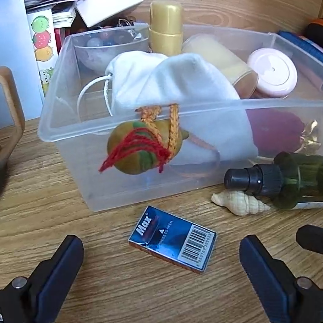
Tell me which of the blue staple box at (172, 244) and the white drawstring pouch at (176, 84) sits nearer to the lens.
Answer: The closer one is the white drawstring pouch.
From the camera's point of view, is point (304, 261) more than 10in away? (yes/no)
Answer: no
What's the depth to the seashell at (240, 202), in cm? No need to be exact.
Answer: Somewhere near 13cm.
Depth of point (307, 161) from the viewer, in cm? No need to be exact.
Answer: Close to 13cm.
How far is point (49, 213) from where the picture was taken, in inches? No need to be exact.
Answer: Looks like 5in.
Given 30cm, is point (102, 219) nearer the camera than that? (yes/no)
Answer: yes
